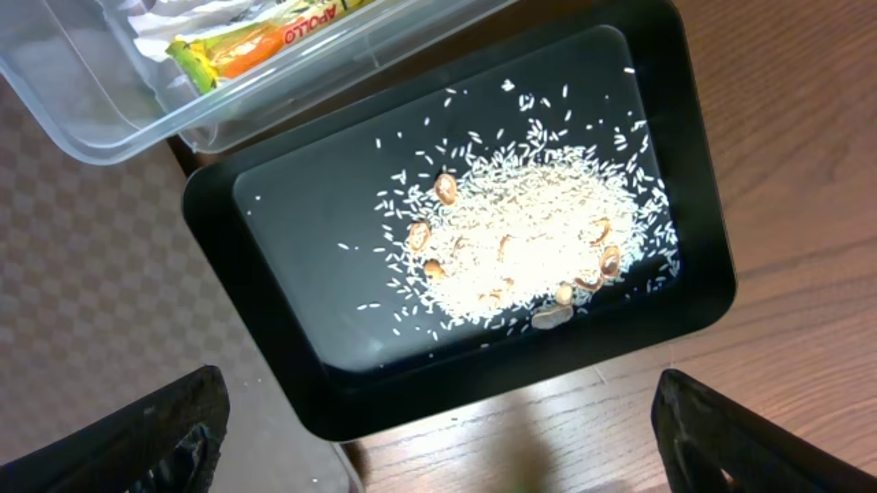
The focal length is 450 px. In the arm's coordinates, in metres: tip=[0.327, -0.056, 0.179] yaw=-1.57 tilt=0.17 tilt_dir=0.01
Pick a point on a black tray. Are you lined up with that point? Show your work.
Black tray: at (278, 203)
Where the gripper would land: (437, 223)
Gap right in the picture ≈ -0.099 m
Gap up in the picture ≈ 0.011 m
Picture right, in the arm's axes = (cos(yaw), sin(yaw)) = (cos(-1.57), sin(-1.57)) = (0.001, -1.000)
Picture up, in the arm's axes = (-sin(yaw), cos(yaw)) = (1.000, 0.001)
Move = gap right × picture right + gap up × picture up = -0.099 × (0.001, -1.000) + 0.011 × (1.000, 0.001) = (0.011, 0.099) m
New position = tip + move = (0.327, -0.056) + (0.011, 0.099) = (0.338, 0.043) m
Distance to move = √(0.011² + 0.099²) = 0.100 m
Lined up (within 0.02 m)? 0.100 ≥ 0.02, so no
